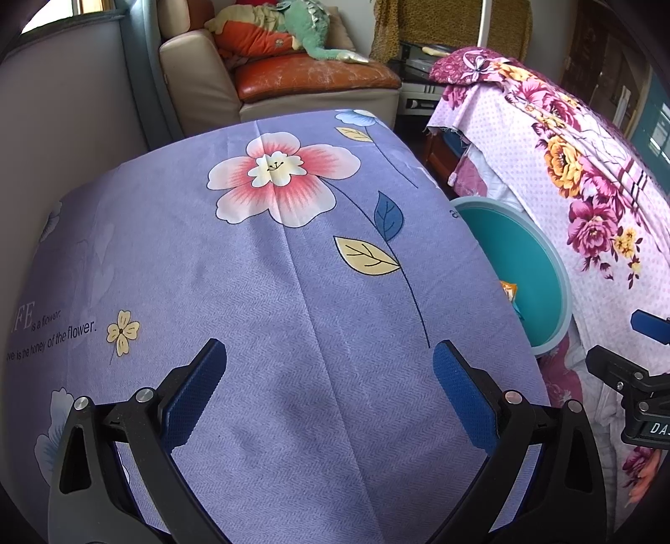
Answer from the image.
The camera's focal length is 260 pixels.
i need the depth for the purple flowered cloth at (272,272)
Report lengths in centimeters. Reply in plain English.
Seen from the camera, the purple flowered cloth at (272,272) lies at a depth of 19.0 cm.
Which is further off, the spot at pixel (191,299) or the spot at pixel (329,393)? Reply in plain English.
Between the spot at pixel (191,299) and the spot at pixel (329,393), the one lying at greater depth is the spot at pixel (191,299).
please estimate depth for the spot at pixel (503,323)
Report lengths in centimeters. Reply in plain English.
The spot at pixel (503,323) has a depth from the camera of 16.3 cm.
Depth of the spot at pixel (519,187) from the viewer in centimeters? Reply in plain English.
The camera's distance to the spot at pixel (519,187) comes out to 41.6 cm.
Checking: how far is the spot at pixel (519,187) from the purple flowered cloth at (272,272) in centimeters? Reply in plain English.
The direct distance between the spot at pixel (519,187) and the purple flowered cloth at (272,272) works out to 53.6 cm.
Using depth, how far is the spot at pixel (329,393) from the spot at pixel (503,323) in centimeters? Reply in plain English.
A string stretched from the spot at pixel (329,393) to the spot at pixel (503,323) would measure 14.1 cm.
